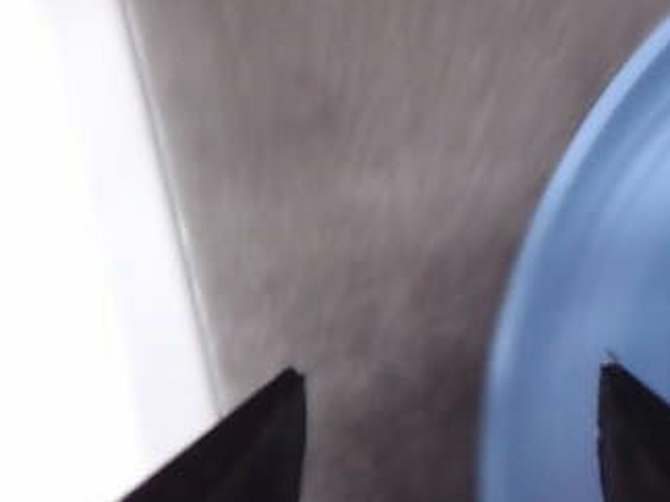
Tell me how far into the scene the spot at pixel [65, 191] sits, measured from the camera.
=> 16.1 centimetres
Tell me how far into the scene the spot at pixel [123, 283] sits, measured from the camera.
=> 16.3 centimetres
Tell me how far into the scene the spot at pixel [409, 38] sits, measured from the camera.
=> 16.1 centimetres
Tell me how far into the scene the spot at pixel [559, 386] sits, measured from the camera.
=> 16.6 centimetres
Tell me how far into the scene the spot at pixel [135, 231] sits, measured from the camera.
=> 16.2 centimetres
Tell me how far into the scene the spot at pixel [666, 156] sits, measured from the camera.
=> 16.4 centimetres
